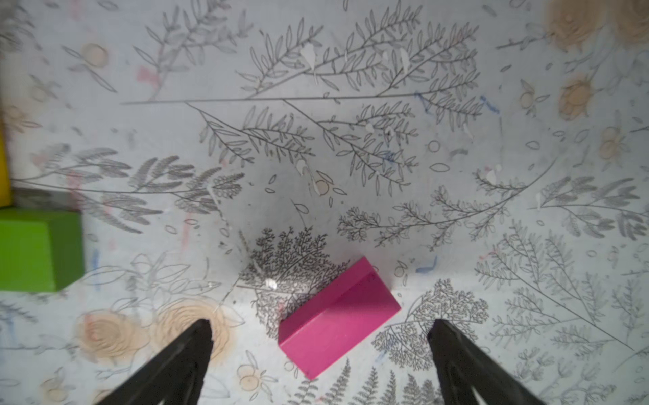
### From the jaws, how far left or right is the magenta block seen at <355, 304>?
right: 1.6 cm

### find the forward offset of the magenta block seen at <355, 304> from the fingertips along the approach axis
1.9 cm

